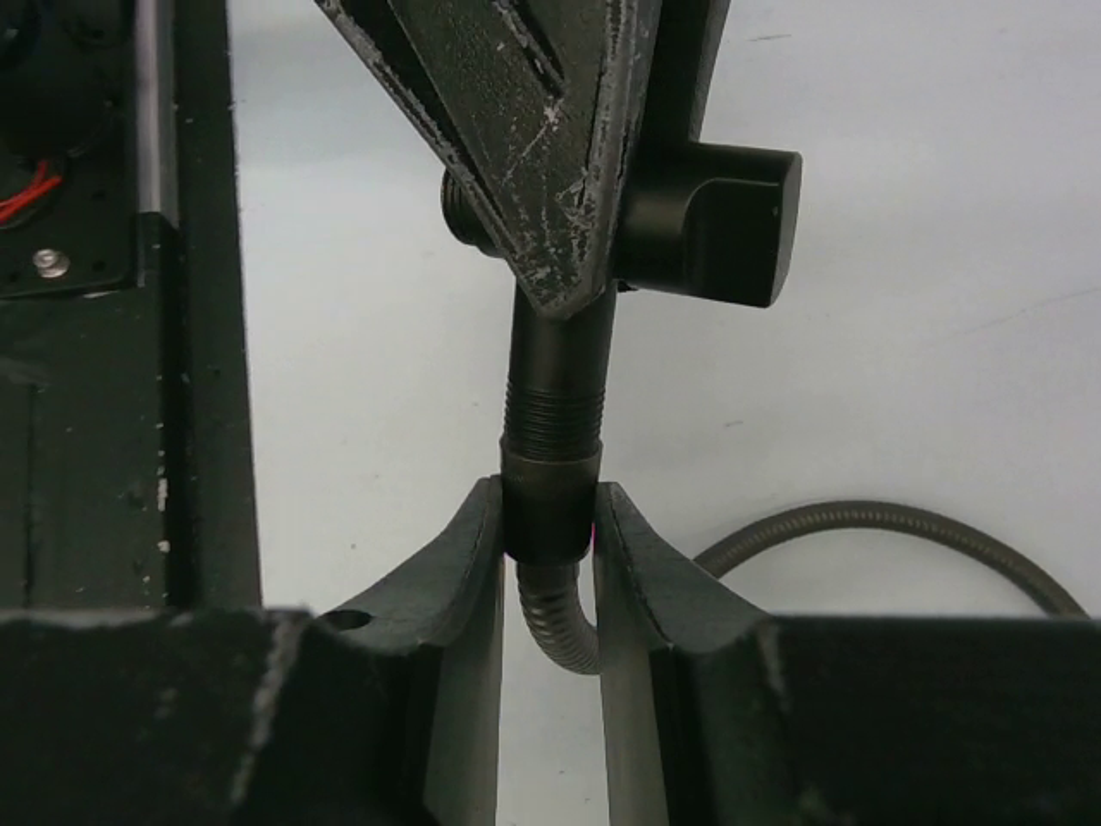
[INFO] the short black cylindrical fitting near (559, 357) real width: 1.9 centimeters
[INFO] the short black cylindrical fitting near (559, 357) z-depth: 13.4 centimeters
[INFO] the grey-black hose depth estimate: 15.2 centimeters
